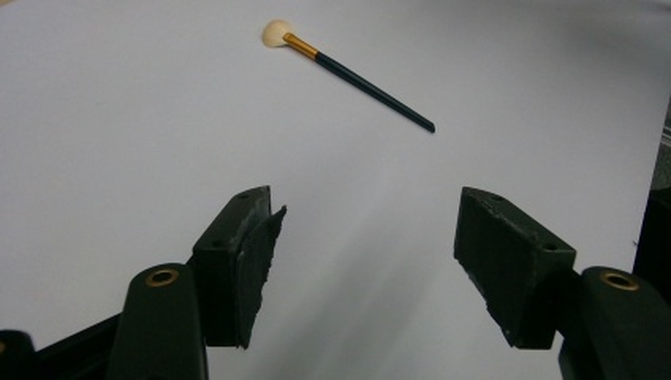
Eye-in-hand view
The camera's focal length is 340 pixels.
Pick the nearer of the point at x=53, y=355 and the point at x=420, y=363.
point at x=53, y=355

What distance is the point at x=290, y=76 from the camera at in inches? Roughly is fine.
10

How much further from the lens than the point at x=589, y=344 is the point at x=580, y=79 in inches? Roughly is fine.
9

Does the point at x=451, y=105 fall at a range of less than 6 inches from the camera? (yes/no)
No.

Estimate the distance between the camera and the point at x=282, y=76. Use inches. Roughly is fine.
10

